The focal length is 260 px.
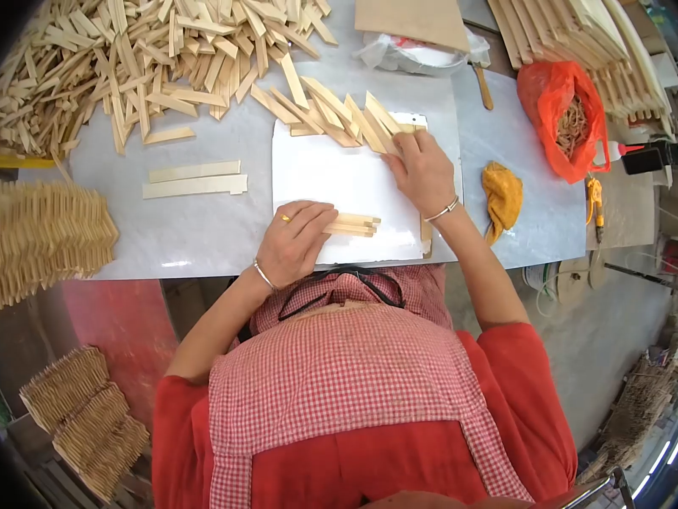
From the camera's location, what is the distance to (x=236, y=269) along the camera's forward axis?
0.37 meters

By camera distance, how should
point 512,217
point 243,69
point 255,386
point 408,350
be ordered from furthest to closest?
point 512,217
point 243,69
point 408,350
point 255,386

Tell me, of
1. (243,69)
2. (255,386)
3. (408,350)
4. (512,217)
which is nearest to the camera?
(255,386)

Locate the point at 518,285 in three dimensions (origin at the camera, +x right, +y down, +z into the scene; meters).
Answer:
(0.903, 0.159, 1.084)

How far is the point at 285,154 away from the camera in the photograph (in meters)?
0.35

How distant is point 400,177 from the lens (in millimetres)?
322

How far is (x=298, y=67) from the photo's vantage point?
1.068 feet

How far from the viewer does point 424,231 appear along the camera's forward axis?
37.6 centimetres

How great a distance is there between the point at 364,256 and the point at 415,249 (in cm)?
7.8

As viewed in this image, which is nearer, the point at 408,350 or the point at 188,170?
the point at 408,350

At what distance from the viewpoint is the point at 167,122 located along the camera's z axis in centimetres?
31.1

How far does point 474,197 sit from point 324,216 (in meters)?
0.25

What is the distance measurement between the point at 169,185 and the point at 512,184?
0.54 meters

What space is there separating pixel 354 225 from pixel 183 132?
30.8 cm

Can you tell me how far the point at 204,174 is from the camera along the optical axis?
337mm

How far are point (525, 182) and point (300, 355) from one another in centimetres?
47.7

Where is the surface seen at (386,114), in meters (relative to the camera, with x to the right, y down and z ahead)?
(0.066, -0.200, 0.330)

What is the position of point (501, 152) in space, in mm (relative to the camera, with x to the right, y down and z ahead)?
(288, -183, 373)

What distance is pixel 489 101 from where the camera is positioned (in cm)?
35.8

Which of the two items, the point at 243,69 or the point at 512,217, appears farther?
the point at 512,217

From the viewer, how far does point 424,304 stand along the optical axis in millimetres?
398

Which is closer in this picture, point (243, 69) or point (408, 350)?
point (408, 350)

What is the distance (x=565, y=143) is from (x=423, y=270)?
0.43 metres
